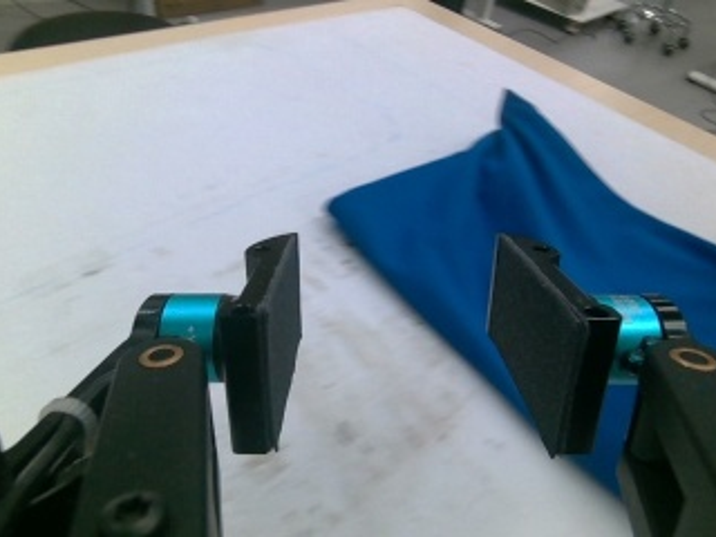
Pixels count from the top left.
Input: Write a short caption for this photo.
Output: An open robot gripper hovers over a white tabletop with a blue cloth on it.
Input: Where along the depth axis is the point seen at (48, 202), counting from the camera, in centimetres? Just the number.
Output: 25.4
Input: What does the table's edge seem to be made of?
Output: The edge looks like it's made of light wood.
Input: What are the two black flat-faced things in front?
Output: gripper fingers
Input: is the blue cloth seen at (596, 224) further away than 10 centimetres from cam
Write 1 for yes and 0 for no.
Output: 1
Input: Does the camera see the spot at pixel (473, 121) at a greater distance than the spot at pixel (511, 215)? Write 1 for yes and 0 for no.
Output: 1
